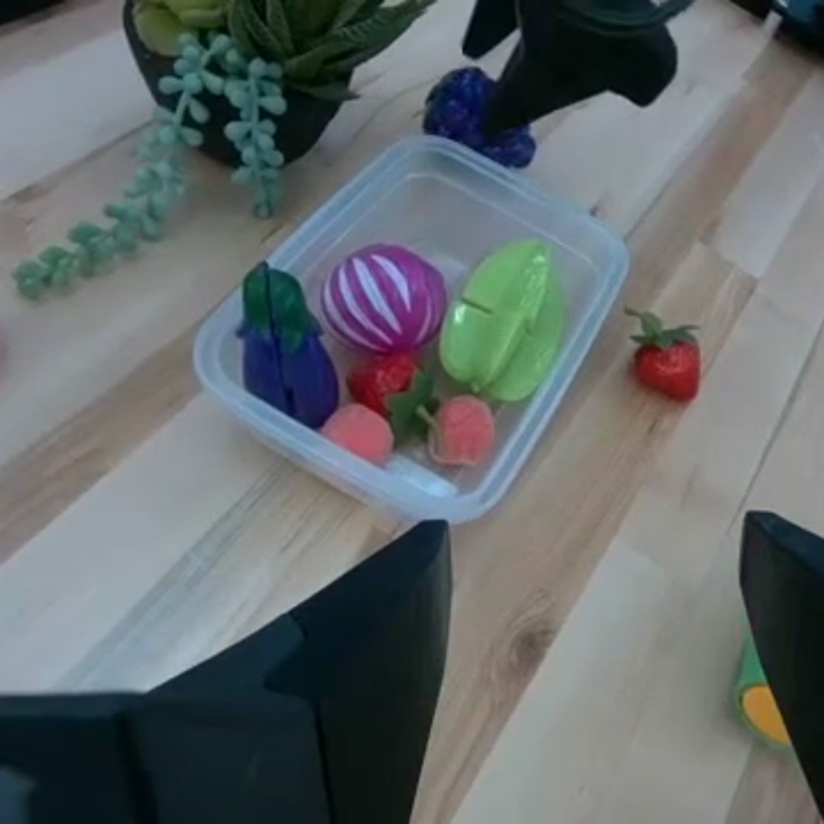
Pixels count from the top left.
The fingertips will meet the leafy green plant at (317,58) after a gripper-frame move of 10.0 centimeters to the left, 9.3 centimeters up and 25.4 centimeters forward.
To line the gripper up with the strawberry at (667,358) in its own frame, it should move 5.6 centimeters to the right and 3.7 centimeters down.
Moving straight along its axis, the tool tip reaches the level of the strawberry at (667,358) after 24.4 centimeters.
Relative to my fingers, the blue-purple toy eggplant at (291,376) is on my left.
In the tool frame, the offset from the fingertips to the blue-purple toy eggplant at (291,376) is 9.4 centimeters to the left, 2.1 centimeters down and 15.7 centimeters forward.
